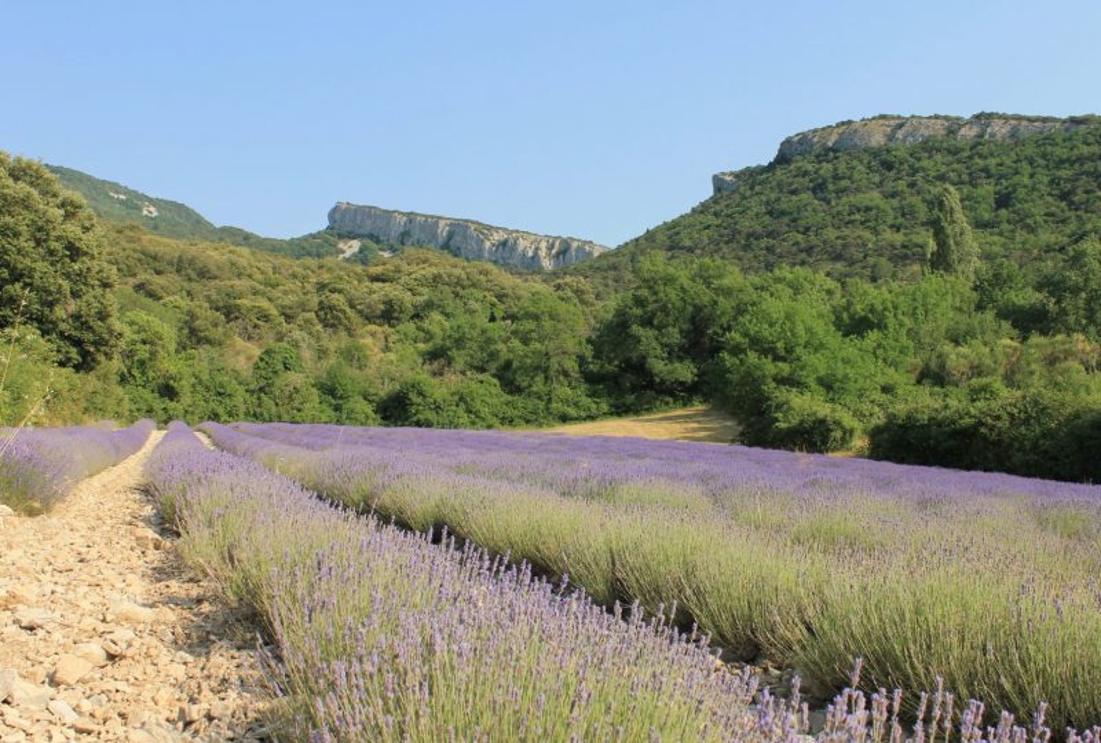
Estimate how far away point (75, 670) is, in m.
2.41
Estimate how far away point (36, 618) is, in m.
2.97
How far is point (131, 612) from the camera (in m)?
3.08
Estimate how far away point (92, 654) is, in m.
2.56
